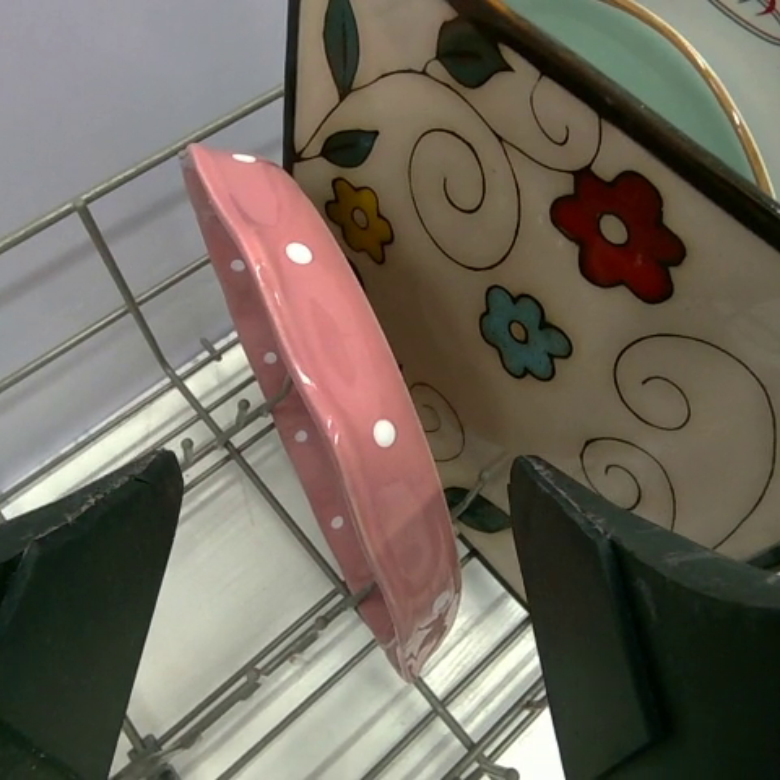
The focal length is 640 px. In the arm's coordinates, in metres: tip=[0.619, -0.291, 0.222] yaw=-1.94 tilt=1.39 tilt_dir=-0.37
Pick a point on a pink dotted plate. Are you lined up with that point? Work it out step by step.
Pink dotted plate: at (317, 350)
Going straight down, the gripper lands at: (341, 467)
Offset right in the picture ≈ -0.005 m
Offset up in the picture ≈ 0.021 m
Picture right, in the arm's axes = (cos(yaw), sin(yaw)) = (cos(-1.94), sin(-1.94)) = (-0.361, -0.933)
Picture up, in the arm's axes = (-sin(yaw), cos(yaw)) = (0.933, -0.361)
Move = offset right × picture right + offset up × picture up = -0.005 × (-0.361, -0.933) + 0.021 × (0.933, -0.361) = (0.021, -0.003) m
Target = tip + move = (0.619, -0.291) + (0.021, -0.003) = (0.640, -0.294) m
Distance to move = √(0.021² + (-0.003)²) = 0.021 m
Lined up (within 0.02 m)? 0.021 ≥ 0.02, so no
